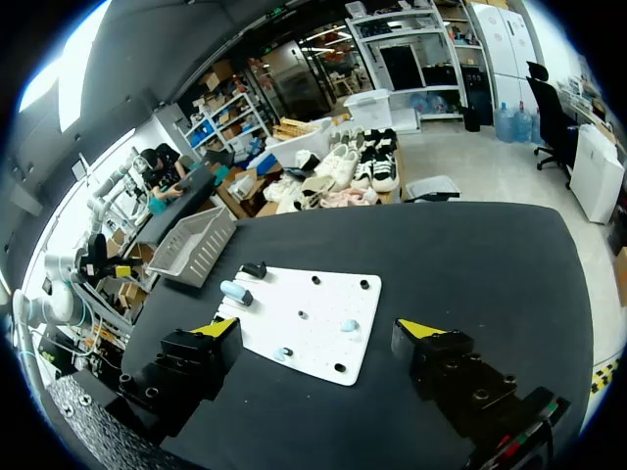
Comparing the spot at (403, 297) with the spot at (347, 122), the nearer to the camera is the spot at (403, 297).
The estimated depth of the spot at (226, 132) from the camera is 334 cm.
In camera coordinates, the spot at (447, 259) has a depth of 26 cm.
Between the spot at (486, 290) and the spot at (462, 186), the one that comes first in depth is the spot at (486, 290).
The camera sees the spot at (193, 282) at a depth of 45 cm.
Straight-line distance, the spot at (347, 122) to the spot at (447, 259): 145 cm.
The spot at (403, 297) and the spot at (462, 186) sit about 162 cm from each other.
